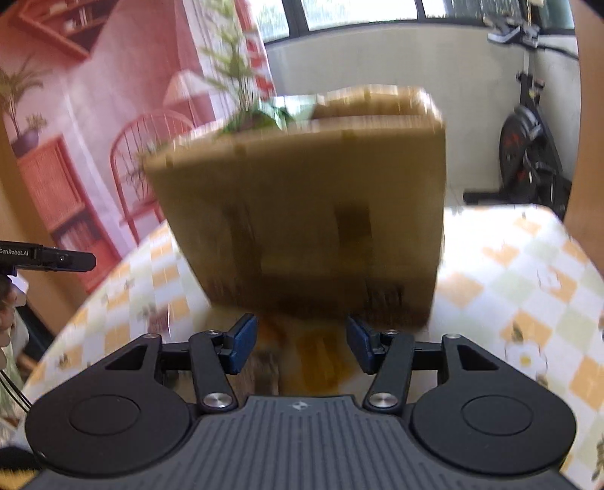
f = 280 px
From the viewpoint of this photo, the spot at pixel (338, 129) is 18.8 centimeters away.
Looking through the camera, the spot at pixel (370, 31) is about 117.5 centimeters away.
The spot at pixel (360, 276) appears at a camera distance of 26.8 centimeters.
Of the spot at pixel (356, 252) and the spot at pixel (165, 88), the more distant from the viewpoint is the spot at pixel (165, 88).
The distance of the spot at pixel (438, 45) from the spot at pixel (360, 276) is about 158.0 centimeters.
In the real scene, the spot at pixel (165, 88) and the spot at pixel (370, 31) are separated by 110.7 centimeters, point to point.
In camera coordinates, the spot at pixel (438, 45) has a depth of 110.6 centimeters.
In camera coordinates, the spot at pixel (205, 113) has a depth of 110.6 centimeters.
